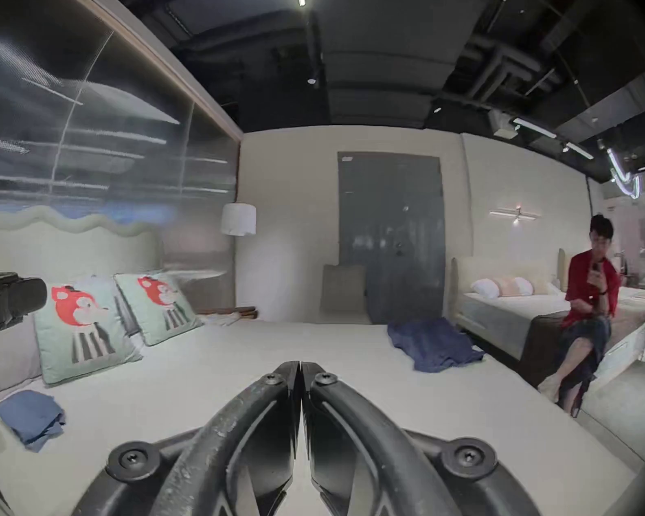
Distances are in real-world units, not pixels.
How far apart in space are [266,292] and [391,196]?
203.6 cm

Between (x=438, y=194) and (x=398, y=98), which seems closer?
(x=398, y=98)

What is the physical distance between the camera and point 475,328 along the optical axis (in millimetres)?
2114

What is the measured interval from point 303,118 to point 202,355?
10.585 ft

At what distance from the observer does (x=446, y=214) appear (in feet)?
9.26

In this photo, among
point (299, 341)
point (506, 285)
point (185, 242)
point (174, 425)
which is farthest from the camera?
point (506, 285)

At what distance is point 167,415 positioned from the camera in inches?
15.25

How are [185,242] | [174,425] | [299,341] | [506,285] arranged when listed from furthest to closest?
[506,285] > [185,242] > [299,341] > [174,425]

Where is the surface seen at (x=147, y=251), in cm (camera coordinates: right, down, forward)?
(-120.7, -6.1, 130.1)

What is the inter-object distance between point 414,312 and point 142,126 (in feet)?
11.45

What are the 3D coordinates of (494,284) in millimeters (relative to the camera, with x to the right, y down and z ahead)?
(2023, 272, 2236)

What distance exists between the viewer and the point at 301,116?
293.7 centimetres

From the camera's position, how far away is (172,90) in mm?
1444

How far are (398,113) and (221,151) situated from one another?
90.73 inches

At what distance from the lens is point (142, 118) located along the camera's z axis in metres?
1.18

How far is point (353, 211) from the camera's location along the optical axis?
9.490 feet

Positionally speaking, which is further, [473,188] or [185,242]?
[473,188]

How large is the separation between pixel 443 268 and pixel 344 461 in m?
3.19

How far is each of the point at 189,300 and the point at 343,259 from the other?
1.83 metres

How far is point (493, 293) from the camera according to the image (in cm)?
215.3

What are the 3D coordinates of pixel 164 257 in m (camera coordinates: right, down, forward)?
(-1.268, -0.021, 1.575)

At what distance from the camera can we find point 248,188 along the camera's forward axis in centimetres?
296.5

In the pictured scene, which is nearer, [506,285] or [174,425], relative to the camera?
[174,425]
